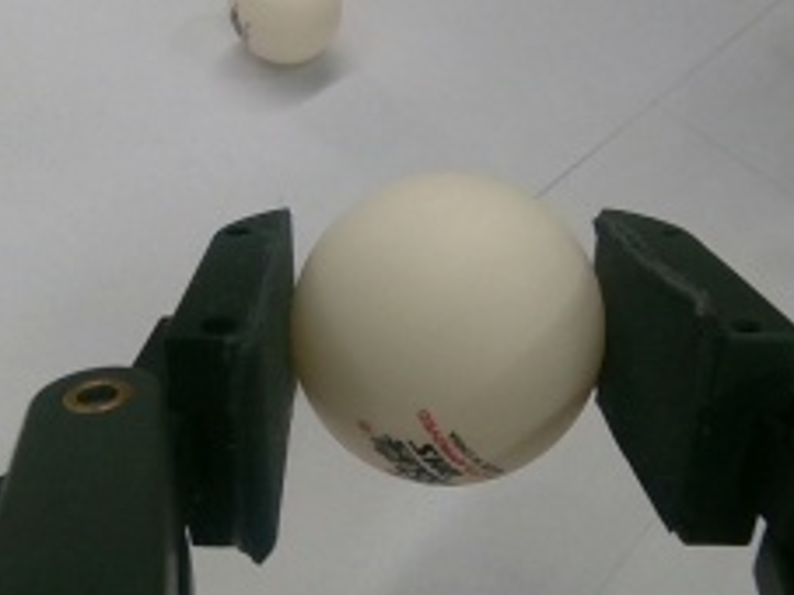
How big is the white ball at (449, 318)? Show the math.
Physical size: about 4.4 cm
Opposite edges: (449, 176), (449, 484)
Apparent size = 484 - 176 = 308 px
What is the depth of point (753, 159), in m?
0.29
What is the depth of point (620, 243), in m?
0.10
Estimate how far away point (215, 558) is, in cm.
18.0
